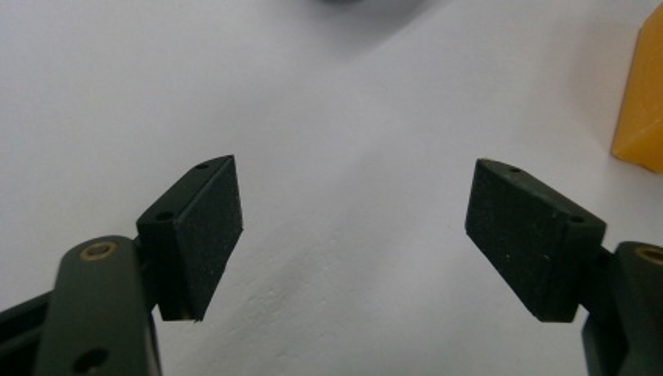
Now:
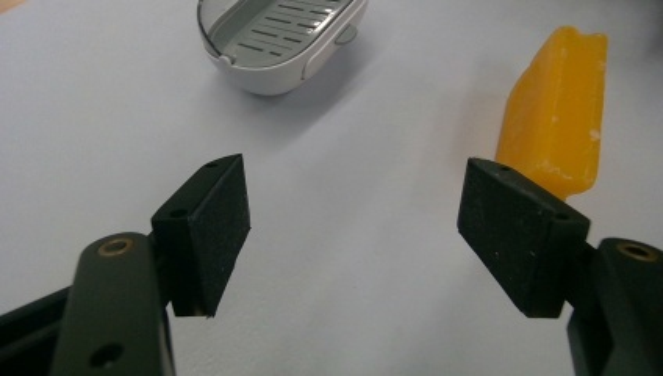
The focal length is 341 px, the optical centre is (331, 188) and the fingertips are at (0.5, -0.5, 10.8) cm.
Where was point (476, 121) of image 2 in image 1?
[598, 52]
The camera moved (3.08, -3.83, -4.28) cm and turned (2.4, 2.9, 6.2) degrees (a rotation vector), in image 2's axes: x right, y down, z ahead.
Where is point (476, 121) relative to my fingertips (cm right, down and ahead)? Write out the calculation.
Match in image 1: (598, 52)
Lens distortion: small
Without the rotation = (598, 52) rotated by (-2.4, -2.9, -6.2) degrees = (553, 47)
Shift in x = 553 - 476 = 77 px
Pixels from centre = 553 - 331 = 222 px
Depth = (focal length * move right - pixels from centre * move ahead) / shift = (341 * 3.08 - 222 * (-4.28)) / 77 = (1050.28 - (-950.16)) / 77 = 2000.44 / 77 = 26.0 cm
Right of the camera = (x - centre x) * depth / focal length = (476 - 331) * 26.0 / 341 = 11.1 cm
Down from the camera = (y - centre y) * depth / focal length = (121 - 188) * 26.0 / 341 = -5.1 cm
From the fingertips = (right, down, depth) - fingertips = (11.1, -5.1, 26.0) - (0.5, -0.5, 10.8) = (10.6, -4.6, 15.2) cm
Between the fingers? no
